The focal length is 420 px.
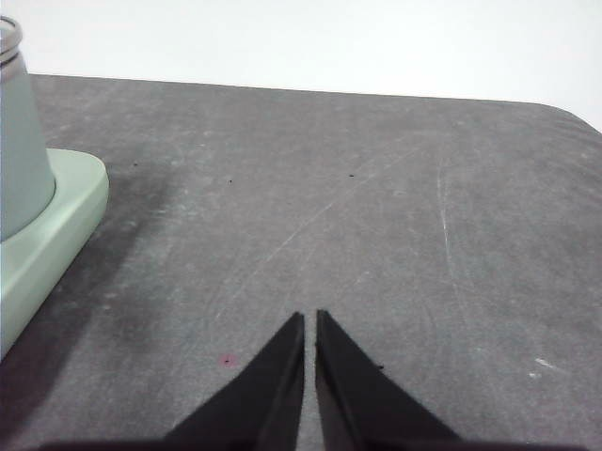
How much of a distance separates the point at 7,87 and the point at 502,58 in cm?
63.8

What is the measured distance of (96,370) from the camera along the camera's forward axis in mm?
239

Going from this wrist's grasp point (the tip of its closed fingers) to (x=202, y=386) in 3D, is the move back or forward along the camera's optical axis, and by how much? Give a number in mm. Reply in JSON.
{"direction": "forward", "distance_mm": 113}

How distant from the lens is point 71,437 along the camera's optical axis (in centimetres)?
20.7

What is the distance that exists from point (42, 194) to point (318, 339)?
0.767 ft

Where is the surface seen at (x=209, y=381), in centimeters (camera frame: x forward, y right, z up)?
(23.9, -5.6, -8.8)

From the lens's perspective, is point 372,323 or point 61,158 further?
point 61,158

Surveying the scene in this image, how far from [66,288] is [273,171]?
232mm

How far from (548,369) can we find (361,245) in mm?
157

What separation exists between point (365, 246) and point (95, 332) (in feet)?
0.679

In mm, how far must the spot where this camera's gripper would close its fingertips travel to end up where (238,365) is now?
144

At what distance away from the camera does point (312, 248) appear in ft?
1.140

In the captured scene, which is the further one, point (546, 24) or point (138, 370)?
point (546, 24)

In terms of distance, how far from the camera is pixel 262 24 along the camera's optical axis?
2.076ft

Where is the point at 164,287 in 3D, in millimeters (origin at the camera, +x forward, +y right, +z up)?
(297, -101, -45)

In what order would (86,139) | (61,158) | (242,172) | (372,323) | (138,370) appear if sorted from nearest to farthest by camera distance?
(138,370)
(372,323)
(61,158)
(242,172)
(86,139)

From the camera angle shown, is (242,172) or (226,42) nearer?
(242,172)

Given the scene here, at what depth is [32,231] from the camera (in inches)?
9.81

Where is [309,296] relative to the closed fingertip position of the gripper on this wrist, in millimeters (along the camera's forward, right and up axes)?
(178, 0, -22)

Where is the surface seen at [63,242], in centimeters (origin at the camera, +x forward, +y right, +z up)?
(26.0, -15.0, -1.2)

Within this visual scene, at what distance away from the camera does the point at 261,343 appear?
0.867ft

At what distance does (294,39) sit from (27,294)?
53.7 cm

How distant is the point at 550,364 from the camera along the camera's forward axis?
10.52 inches

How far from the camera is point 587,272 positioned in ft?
1.139

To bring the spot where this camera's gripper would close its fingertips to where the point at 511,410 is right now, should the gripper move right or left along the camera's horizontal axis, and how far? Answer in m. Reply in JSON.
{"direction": "right", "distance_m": 0.112}

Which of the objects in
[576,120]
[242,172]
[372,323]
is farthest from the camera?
[576,120]

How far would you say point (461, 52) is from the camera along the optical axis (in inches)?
25.10
